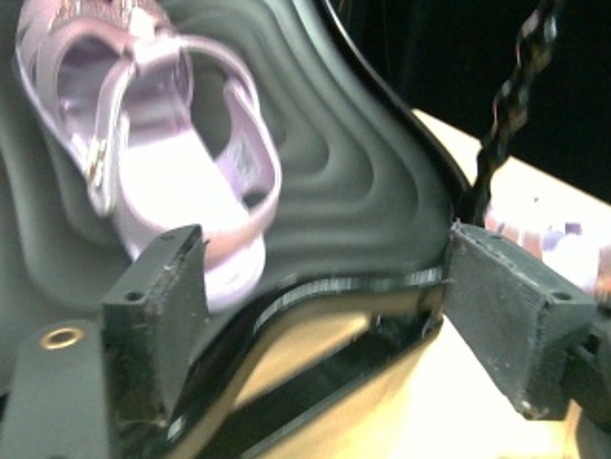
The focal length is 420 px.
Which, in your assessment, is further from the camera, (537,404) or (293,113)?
(293,113)

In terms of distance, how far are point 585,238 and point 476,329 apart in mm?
324

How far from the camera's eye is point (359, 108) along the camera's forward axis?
26.5 centimetres

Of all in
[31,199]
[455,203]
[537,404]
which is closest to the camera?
[537,404]

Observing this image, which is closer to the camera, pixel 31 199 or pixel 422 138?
pixel 31 199

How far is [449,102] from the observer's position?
1230 mm

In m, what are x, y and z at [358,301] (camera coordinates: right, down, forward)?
(0.023, 0.032, 0.185)

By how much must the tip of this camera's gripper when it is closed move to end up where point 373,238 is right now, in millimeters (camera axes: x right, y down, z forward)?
(32, -3, 105)

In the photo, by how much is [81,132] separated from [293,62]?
0.141 meters

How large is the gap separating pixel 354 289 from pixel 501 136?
0.116 m

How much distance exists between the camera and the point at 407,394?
0.270 m

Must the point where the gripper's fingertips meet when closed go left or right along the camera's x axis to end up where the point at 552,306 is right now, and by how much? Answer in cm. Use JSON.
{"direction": "right", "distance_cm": 3.9}

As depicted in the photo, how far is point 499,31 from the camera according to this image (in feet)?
3.483

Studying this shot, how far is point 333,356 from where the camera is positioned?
0.270 meters

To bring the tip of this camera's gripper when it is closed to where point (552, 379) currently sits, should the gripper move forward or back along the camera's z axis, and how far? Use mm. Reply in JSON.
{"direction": "back", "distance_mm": 37}

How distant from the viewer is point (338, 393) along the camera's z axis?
0.255 meters

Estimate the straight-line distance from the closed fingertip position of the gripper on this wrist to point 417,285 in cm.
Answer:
9.4

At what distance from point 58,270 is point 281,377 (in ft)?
0.472

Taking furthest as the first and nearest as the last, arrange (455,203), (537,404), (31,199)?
(455,203), (31,199), (537,404)

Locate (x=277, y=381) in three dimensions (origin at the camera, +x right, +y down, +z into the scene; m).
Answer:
(-0.017, 0.094, 0.255)

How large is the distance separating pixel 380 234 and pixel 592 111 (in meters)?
0.807

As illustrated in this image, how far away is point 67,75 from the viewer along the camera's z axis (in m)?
0.190

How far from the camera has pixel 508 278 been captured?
0.272ft

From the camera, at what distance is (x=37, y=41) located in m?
0.186

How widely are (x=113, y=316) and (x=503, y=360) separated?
0.075 m

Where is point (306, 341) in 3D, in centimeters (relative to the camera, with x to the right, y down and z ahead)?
(0.0, 7.4, 27.5)

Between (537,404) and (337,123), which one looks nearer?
(537,404)
